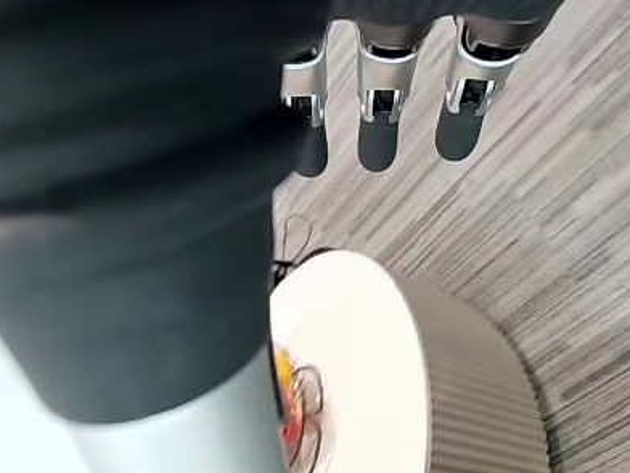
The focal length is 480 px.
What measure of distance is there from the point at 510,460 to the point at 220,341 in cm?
67.8

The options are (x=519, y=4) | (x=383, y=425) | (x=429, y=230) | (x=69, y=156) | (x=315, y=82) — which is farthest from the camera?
(x=429, y=230)

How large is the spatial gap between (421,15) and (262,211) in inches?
1.84

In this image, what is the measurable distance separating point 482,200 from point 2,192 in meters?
1.010

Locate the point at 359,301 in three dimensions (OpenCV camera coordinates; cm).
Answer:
(6.9, 9.9, 75.0)

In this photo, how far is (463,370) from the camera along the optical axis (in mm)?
653

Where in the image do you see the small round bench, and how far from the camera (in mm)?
(402, 407), 592 mm

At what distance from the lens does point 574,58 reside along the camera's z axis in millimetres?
891

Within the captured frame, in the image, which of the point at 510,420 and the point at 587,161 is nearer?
the point at 510,420

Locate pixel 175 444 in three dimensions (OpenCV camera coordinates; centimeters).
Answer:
(-1.9, 2.9, 7.1)

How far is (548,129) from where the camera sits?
0.889 metres

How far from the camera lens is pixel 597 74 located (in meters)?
0.832

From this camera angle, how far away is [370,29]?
0.129m

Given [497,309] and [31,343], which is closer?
[31,343]

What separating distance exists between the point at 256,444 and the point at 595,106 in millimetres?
930

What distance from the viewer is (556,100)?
0.895 meters

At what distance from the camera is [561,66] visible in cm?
91.3

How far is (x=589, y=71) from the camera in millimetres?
849
